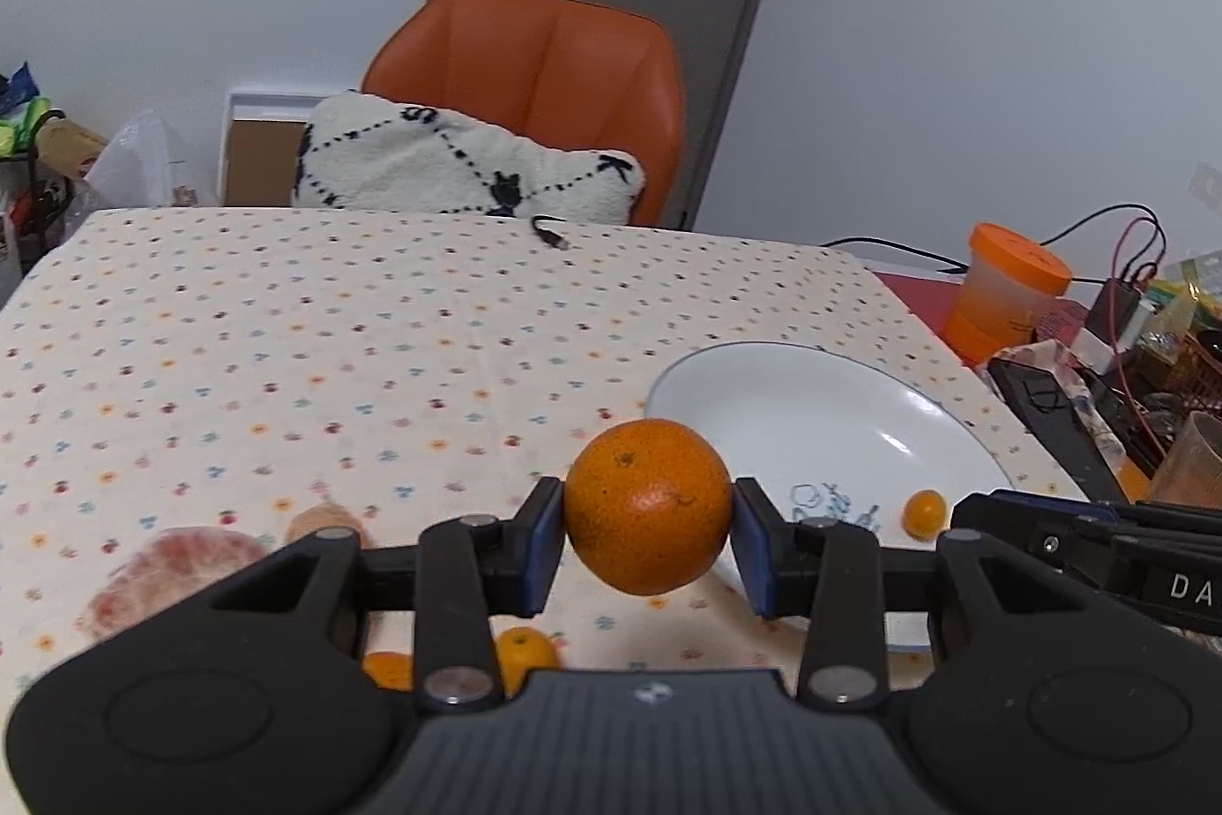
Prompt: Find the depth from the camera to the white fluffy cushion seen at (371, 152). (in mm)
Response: The white fluffy cushion seen at (371, 152) appears at a camera distance of 772 millimetres.

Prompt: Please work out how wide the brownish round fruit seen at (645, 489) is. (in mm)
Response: Side to side, the width of the brownish round fruit seen at (645, 489) is about 36 millimetres.

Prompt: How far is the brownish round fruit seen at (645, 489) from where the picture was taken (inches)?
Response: Seen from the camera, the brownish round fruit seen at (645, 489) lies at a depth of 5.2 inches.

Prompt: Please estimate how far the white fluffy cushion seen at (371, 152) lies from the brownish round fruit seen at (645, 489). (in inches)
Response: A straight line from the white fluffy cushion seen at (371, 152) to the brownish round fruit seen at (645, 489) would be 30.8 inches long.

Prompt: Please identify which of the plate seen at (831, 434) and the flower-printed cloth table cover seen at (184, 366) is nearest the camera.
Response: Looking at the plate seen at (831, 434) and the flower-printed cloth table cover seen at (184, 366), what sits nearer the lens is the flower-printed cloth table cover.

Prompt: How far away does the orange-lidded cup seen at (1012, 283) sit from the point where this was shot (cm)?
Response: Measured from the camera, the orange-lidded cup seen at (1012, 283) is 49.2 centimetres away.

